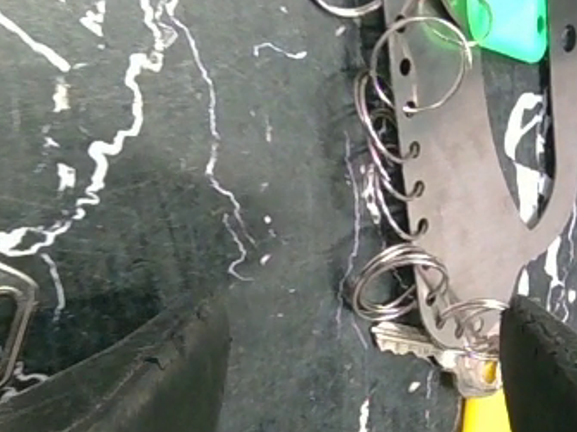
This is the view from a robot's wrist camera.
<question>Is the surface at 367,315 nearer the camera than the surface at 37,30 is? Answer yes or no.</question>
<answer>no</answer>
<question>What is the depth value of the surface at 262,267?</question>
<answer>approx. 17.2 cm</answer>
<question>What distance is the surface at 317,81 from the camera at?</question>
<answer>approx. 17.0 cm</answer>
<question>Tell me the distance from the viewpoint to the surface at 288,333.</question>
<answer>approx. 17.9 cm</answer>
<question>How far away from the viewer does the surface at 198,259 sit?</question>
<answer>approx. 16.2 cm</answer>
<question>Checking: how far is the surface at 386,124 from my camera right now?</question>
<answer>approx. 18.4 cm</answer>
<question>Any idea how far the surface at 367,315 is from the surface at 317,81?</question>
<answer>approx. 6.1 cm</answer>
